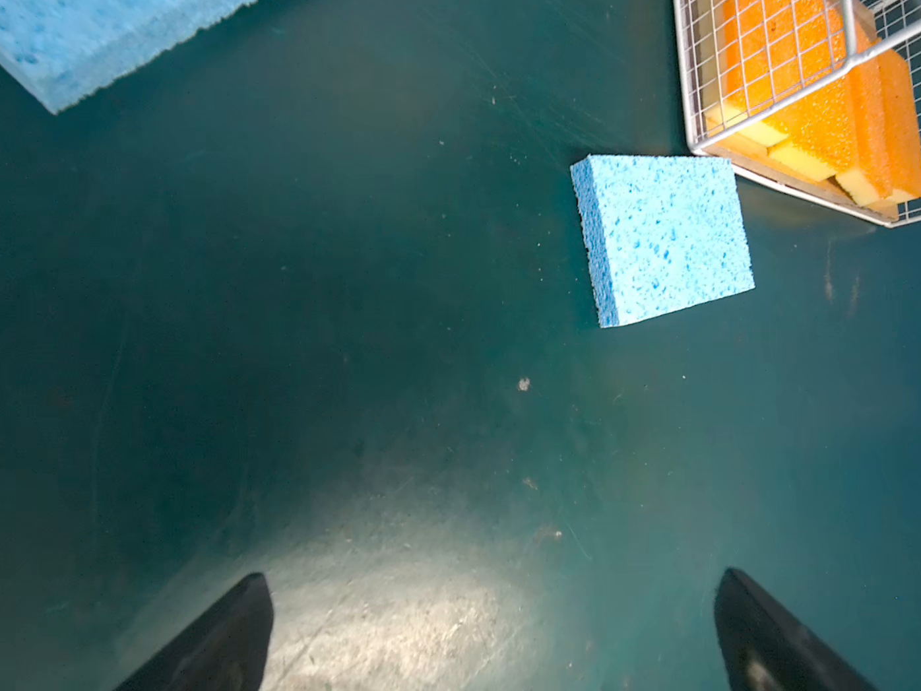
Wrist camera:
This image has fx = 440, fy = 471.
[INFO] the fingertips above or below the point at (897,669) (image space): Above.
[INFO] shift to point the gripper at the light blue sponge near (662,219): 0.087 m to the right / 0.035 m up.
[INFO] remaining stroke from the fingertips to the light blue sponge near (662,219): 0.160 m.
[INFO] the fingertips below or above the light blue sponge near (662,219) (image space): Below.
